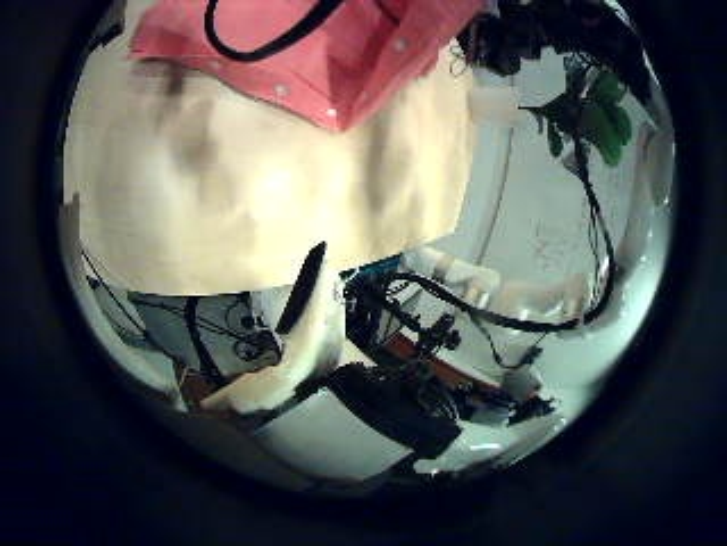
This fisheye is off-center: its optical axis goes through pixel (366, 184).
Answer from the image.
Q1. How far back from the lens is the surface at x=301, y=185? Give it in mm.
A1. 229 millimeters

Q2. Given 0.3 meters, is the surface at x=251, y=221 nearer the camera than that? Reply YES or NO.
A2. YES

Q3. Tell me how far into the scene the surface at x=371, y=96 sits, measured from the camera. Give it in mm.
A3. 198 millimeters

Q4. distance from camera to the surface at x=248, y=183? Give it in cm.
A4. 18.0 centimeters

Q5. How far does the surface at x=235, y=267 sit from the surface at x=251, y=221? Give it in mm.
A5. 72 millimeters

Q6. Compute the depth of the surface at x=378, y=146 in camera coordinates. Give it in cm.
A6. 31.4 centimeters

